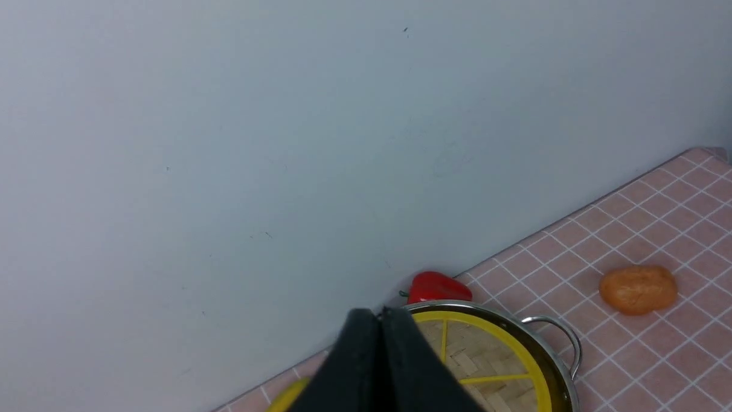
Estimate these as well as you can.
[INFO] the pot at (562, 377) range from camera: 23 in
[INFO] the point at (415, 405) range from camera: 3 in
[INFO] the point at (336, 404) range from camera: 3 in
[INFO] the point at (549, 90) range from camera: 26 in
[INFO] the point at (365, 345) range from camera: 4 in
[INFO] the point at (285, 194) range from camera: 22 in
[INFO] the point at (346, 205) depth from viewpoint: 24 in
[INFO] the point at (516, 404) observed depth: 21 in
